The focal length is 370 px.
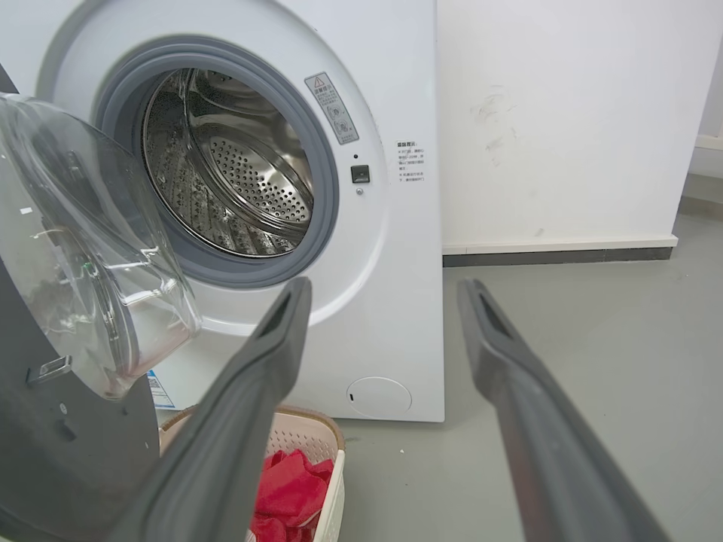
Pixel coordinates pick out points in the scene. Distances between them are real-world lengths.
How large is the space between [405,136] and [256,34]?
0.196 metres

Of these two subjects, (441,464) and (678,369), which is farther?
(678,369)

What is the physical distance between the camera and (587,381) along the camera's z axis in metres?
0.738

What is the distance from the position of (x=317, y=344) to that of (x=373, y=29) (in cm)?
44.1

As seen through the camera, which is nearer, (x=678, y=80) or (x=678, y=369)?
(x=678, y=369)

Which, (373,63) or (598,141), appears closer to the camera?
(373,63)

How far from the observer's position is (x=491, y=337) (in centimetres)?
8.8

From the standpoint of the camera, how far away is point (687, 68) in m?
0.819

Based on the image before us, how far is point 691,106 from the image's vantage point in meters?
0.856

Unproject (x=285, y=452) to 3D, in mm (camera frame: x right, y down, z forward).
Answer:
(-127, 304, 626)

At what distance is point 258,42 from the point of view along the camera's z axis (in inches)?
16.07

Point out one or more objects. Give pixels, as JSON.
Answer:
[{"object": "small metal latch", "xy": [48, 371]}]

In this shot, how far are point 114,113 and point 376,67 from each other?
13.86 inches

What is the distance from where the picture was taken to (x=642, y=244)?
1036mm

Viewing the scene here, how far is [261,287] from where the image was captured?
58.9cm

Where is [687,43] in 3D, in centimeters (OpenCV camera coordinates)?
(75.8, -53.1, 79.3)

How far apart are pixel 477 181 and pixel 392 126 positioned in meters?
0.677

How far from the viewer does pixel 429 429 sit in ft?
2.286
